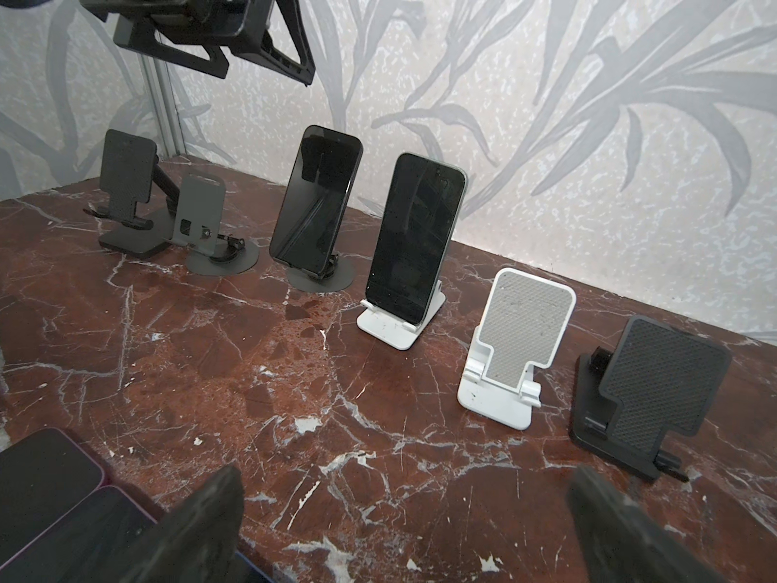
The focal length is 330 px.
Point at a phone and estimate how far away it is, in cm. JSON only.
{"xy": [315, 197], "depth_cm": 36.3}
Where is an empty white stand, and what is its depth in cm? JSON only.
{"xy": [513, 353], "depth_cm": 28.7}
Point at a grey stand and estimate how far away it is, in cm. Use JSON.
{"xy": [204, 222], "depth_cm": 36.8}
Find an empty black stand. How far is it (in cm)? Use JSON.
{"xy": [654, 388], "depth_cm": 25.4}
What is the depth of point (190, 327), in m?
0.326
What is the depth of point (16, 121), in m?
0.497
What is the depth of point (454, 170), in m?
0.287
